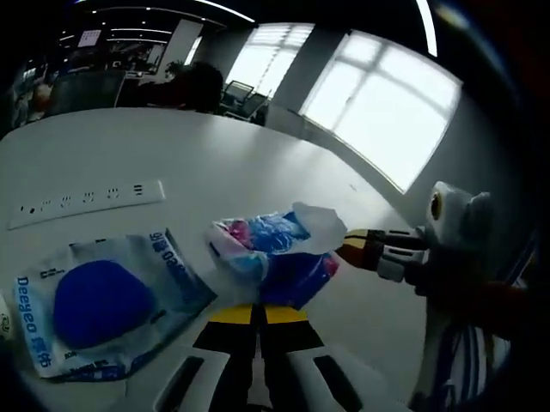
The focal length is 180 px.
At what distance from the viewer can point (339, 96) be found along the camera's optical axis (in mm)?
1681

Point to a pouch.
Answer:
(94, 300)

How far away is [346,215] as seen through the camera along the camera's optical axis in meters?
0.464

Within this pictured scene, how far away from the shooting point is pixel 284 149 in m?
0.604

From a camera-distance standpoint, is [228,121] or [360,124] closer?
[228,121]

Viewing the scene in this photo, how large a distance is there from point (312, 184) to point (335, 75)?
6.951ft

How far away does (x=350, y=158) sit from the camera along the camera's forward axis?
1.753 metres

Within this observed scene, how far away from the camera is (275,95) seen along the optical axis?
7.841 feet

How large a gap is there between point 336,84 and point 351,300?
2.352 m

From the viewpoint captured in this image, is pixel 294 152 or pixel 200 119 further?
pixel 294 152

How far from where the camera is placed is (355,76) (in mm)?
1429

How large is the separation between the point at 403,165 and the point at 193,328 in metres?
1.948

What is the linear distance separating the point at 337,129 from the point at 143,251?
2.210 metres

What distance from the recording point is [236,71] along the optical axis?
9.277 feet

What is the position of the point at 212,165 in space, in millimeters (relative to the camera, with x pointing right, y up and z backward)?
(-109, 106, -351)

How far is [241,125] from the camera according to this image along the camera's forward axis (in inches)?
25.47

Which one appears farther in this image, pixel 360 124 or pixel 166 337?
pixel 360 124

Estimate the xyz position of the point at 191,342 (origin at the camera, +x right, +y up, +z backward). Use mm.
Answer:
(-69, -114, -128)
